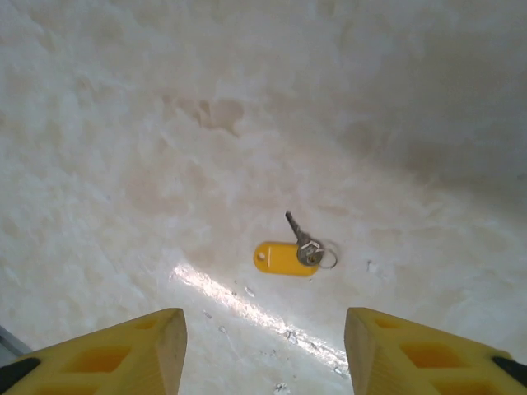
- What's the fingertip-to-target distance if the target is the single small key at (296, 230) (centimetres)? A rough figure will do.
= 14
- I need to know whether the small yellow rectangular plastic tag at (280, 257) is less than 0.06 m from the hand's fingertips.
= no
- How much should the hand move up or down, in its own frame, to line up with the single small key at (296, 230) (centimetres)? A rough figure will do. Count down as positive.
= 5
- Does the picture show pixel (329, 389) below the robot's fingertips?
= yes
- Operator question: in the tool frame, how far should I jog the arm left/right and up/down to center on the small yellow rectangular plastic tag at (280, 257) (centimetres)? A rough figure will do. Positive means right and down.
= 1, 7
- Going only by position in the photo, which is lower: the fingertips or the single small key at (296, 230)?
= the fingertips
